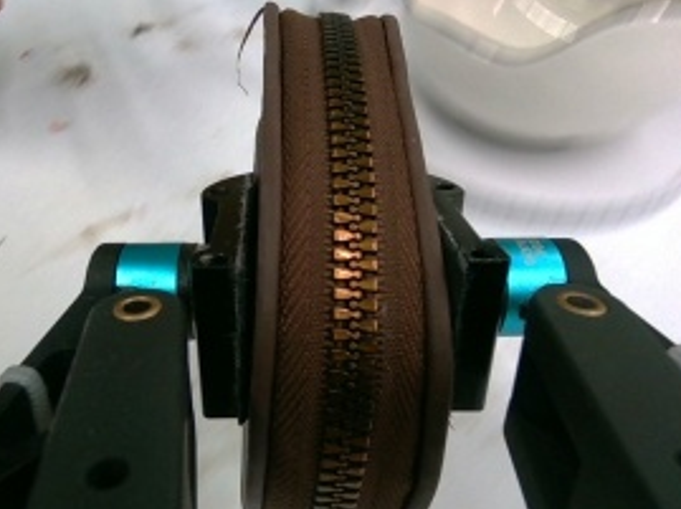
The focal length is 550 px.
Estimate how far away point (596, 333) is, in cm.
7.0
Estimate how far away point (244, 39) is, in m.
0.366
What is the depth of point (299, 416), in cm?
7.8
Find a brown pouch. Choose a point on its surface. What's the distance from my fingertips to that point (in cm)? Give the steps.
Where the fingertips would meet: at (326, 282), depth ≈ 11.2 cm
Brown pouch: at (353, 327), depth ≈ 7.7 cm
Forward = object depth - fingertip depth = 7.7 - 11.2 = -3.5 cm
Right of the fingertips ≈ 0.1 cm
Down from the fingertips ≈ 0.4 cm
Total distance = √(forward² + right² + down²) = √((-3.5)² + 0.1² + 0.4²) = 3.5 cm
